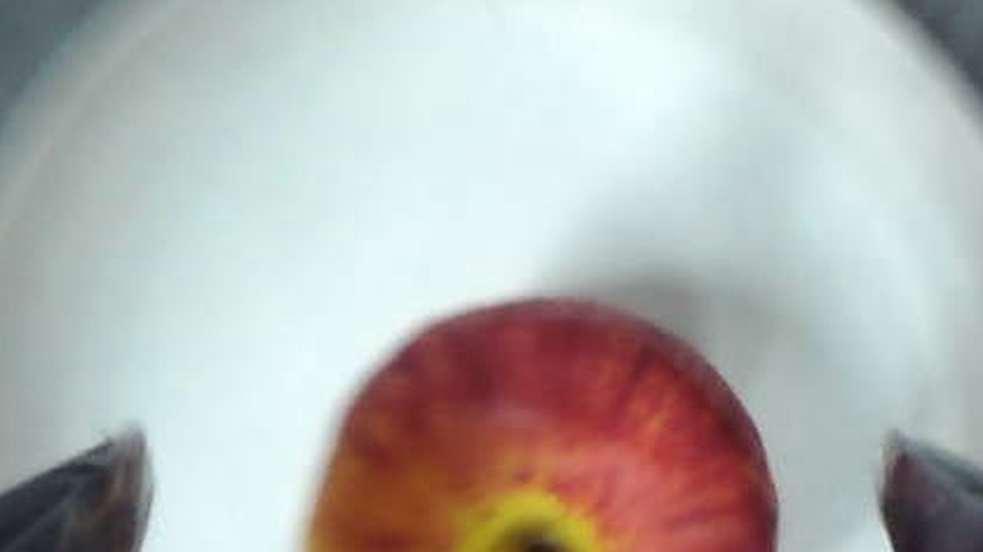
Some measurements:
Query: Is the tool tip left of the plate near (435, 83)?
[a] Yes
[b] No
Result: b
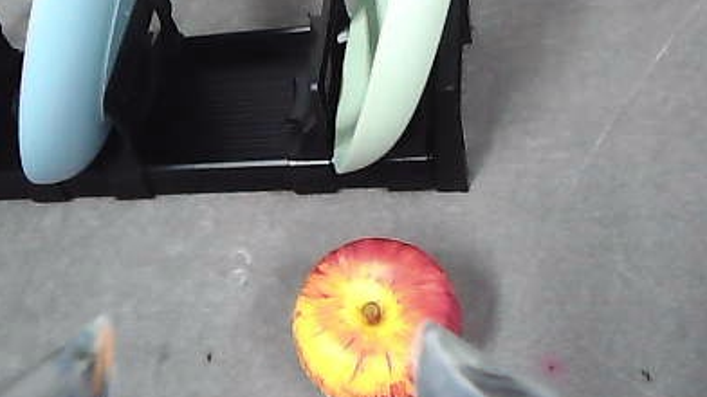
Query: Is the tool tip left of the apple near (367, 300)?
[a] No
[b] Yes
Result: b
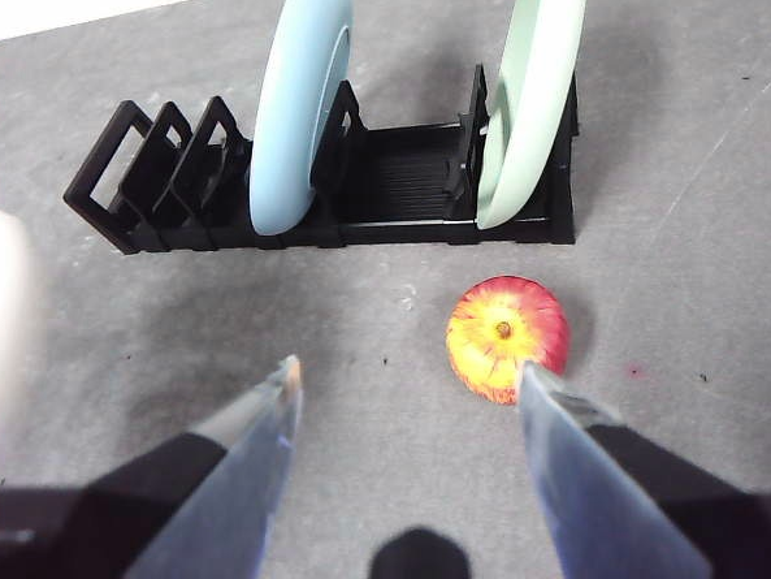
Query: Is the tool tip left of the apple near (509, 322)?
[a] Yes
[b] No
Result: a
